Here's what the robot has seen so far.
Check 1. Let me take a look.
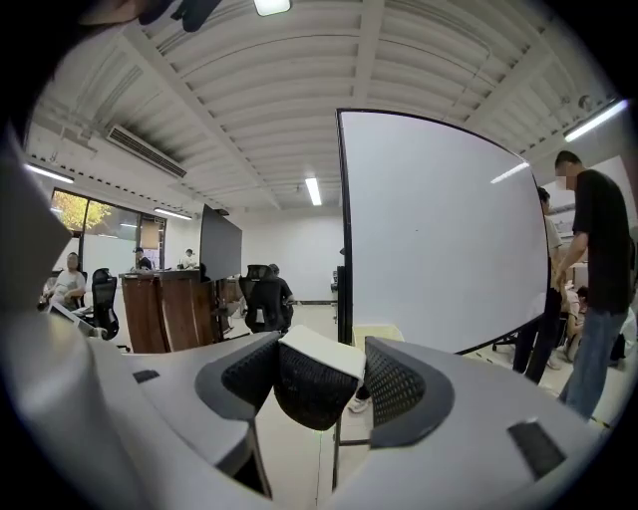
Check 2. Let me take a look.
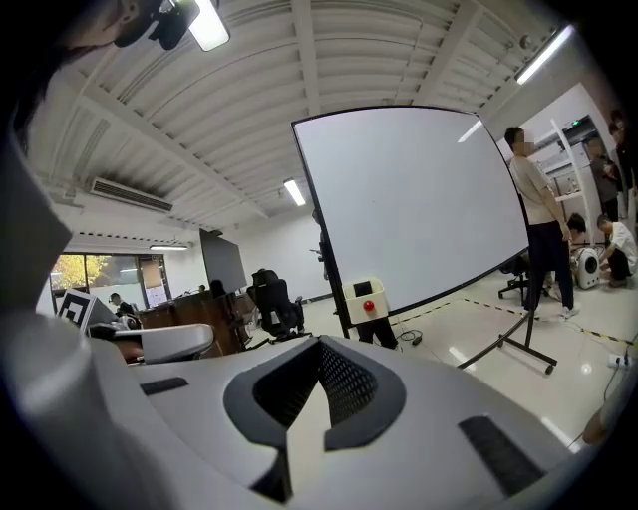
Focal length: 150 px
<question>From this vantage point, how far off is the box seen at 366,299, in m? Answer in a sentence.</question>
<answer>The depth is 0.41 m.</answer>
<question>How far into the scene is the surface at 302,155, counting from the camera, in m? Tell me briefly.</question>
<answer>About 0.54 m from the camera.</answer>
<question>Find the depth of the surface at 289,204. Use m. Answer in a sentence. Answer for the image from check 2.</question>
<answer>The depth is 4.07 m.</answer>
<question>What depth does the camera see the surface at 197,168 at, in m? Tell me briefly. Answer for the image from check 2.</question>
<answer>Depth: 1.58 m.</answer>
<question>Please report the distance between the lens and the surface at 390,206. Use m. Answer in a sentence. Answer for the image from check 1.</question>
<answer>I'd estimate 0.39 m.</answer>
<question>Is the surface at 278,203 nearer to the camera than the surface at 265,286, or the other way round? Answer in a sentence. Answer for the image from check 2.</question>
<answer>The surface at 265,286 is closer.</answer>
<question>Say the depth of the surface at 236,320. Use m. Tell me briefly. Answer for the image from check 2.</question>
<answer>1.75 m from the camera.</answer>
